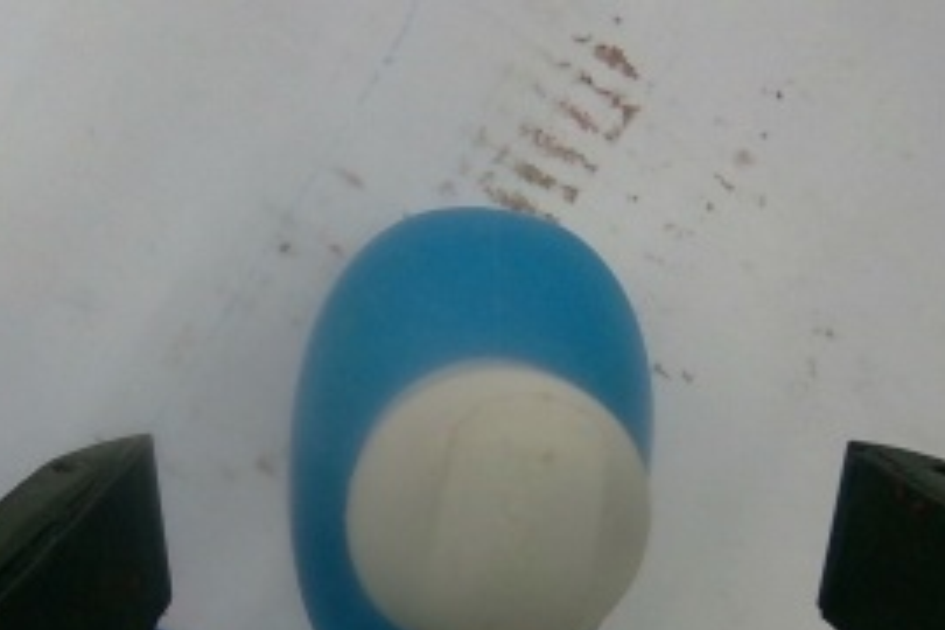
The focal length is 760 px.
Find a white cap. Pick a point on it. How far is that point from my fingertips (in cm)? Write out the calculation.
Where the fingertips would meet: pixel (481, 472), depth ≈ 11.4 cm
White cap: pixel (477, 460), depth ≈ 7.3 cm
Forward = object depth - fingertip depth = 7.3 - 11.4 = -4.1 cm
Right of the fingertips ≈ -0.4 cm
Down from the fingertips ≈ -0.4 cm
Straight-line distance = √(forward² + right² + down²) = √((-4.1)² + (-0.4)² + (-0.4)²) = 4.1 cm
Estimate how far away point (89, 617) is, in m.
0.079
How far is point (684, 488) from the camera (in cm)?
28.5
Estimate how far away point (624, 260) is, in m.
0.269
